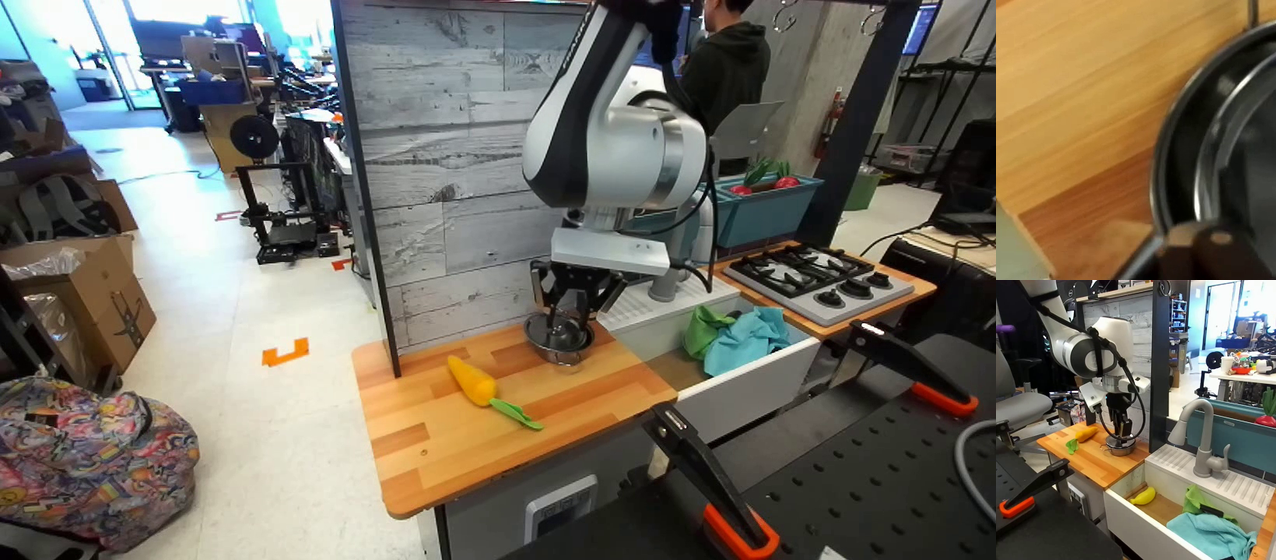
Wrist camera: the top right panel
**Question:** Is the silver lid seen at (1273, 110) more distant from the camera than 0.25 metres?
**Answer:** No.

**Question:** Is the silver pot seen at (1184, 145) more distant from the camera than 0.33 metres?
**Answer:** No.

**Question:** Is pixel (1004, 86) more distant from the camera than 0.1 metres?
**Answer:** Yes.

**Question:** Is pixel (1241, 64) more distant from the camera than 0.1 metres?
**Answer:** Yes.

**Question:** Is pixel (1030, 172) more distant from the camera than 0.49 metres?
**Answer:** No.

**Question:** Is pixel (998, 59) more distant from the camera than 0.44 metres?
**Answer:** No.

